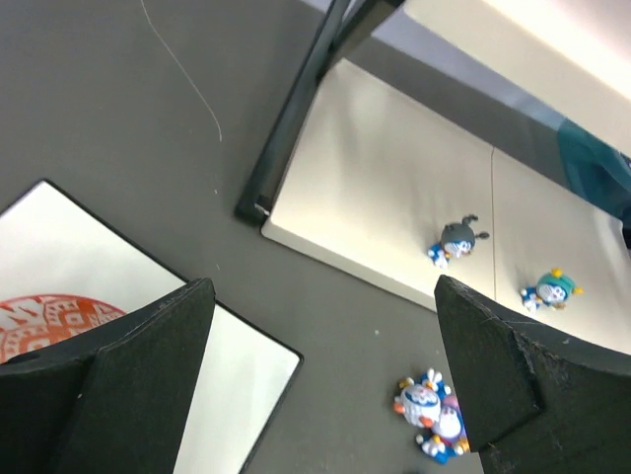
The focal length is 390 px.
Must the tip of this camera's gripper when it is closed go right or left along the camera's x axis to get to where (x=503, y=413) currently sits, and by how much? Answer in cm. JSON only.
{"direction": "right", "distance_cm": 4.4}

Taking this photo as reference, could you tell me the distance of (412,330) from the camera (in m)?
0.35

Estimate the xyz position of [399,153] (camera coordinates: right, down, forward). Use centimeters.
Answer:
(8.4, -8.9, 40.6)

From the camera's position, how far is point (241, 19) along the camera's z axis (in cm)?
43.8

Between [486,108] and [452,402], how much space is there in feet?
1.46

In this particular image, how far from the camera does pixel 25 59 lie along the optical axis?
1.019 ft

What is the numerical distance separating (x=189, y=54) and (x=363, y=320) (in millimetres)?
309

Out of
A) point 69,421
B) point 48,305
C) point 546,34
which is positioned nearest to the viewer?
point 69,421

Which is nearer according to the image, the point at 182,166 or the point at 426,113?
the point at 182,166

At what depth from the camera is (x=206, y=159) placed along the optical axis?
33.7 cm

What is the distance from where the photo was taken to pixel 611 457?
0.06 metres

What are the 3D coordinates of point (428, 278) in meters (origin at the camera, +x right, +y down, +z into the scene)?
(0.097, 0.037, 0.346)

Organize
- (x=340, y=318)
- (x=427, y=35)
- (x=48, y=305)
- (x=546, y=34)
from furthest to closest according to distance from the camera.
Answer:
1. (x=427, y=35)
2. (x=340, y=318)
3. (x=48, y=305)
4. (x=546, y=34)

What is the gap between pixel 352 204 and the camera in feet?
1.14

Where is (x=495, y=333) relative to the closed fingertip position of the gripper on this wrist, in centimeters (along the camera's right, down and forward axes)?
(4.3, 0.5, -5.3)

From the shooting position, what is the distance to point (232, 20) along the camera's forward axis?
1.417 feet

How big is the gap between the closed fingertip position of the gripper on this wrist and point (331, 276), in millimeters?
188

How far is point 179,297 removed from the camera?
0.12m

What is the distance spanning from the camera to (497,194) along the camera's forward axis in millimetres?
446

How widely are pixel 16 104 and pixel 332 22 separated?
0.814 ft

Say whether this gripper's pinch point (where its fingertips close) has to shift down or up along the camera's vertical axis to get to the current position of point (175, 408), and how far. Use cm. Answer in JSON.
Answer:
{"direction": "down", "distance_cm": 3.1}

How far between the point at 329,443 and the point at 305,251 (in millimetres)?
147

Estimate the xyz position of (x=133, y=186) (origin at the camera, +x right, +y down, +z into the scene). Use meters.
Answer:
(-0.146, -0.040, 0.300)

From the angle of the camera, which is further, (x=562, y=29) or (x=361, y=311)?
(x=361, y=311)

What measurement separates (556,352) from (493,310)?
29 millimetres

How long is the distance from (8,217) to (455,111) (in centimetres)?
51.3

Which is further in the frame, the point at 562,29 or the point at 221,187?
the point at 221,187
